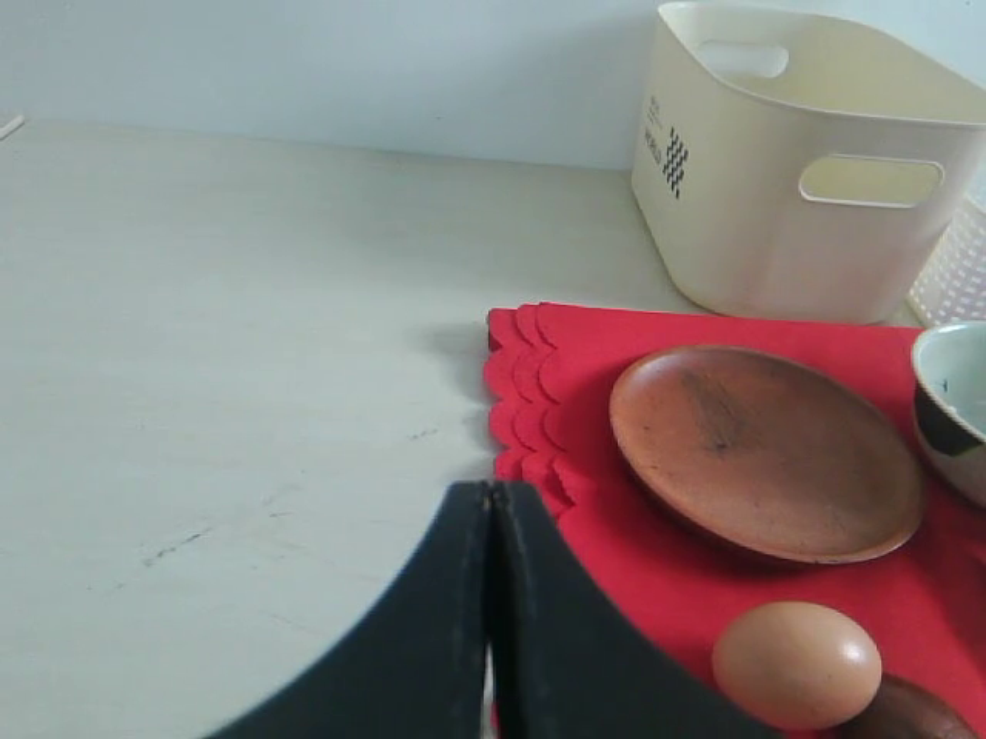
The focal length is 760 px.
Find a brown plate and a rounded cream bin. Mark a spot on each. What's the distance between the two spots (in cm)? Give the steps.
Brown plate: pixel (755, 445), depth ≈ 37.7 cm
Rounded cream bin: pixel (809, 150), depth ≈ 40.7 cm
Offset in the image plane ≈ 15.8 cm
Depth offset = 40.7 - 37.7 = 3.0 cm
Total distance = sqrt(offset in the image plane^2 + depth offset^2) = sqrt(15.8^2 + 3.0^2) = 16.1 cm
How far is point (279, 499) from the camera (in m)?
0.337
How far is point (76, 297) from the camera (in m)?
0.445
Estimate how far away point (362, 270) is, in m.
0.497
